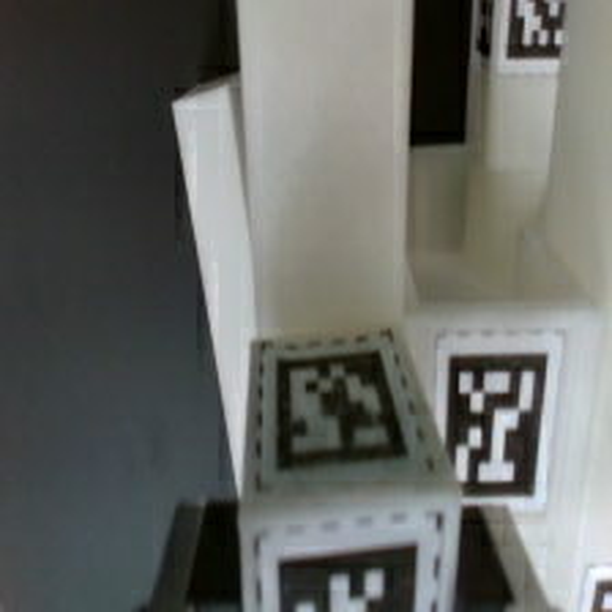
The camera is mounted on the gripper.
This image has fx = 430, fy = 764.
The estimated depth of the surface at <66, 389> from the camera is 21 centimeters.
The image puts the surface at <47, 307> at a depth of 20 centimeters.
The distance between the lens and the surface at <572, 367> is 9 centimeters.
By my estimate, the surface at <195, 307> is 20 centimeters from the camera.
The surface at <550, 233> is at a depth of 11 centimeters.
